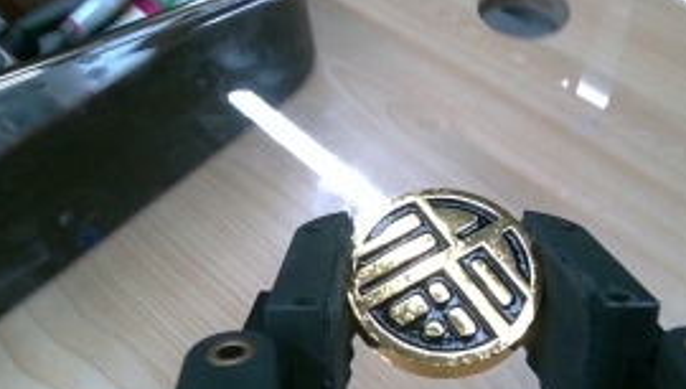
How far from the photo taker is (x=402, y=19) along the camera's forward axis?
30.5 cm

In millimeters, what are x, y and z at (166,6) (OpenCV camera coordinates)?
(-76, -82, 250)

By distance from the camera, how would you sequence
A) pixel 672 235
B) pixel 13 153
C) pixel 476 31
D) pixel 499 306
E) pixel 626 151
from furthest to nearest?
pixel 476 31 > pixel 626 151 > pixel 672 235 > pixel 13 153 > pixel 499 306

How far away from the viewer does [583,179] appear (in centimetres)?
23.4

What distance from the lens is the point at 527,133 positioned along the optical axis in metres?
0.252

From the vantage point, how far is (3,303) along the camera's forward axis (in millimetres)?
223

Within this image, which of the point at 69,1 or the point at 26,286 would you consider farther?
the point at 69,1

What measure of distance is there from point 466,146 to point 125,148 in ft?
0.472

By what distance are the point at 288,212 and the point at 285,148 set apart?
0.036 metres

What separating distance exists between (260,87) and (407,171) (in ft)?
0.261

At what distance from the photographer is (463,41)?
29.0 cm

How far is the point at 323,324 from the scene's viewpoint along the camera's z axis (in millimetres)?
71

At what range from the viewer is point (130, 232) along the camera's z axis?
0.244 m

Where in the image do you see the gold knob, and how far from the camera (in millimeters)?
(443,280), 90 millimeters

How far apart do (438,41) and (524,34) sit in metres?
0.046

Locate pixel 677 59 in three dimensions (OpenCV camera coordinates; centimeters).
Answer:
(17.0, -6.9, 26.9)

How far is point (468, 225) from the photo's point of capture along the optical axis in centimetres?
9.7

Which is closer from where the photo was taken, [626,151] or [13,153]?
[13,153]
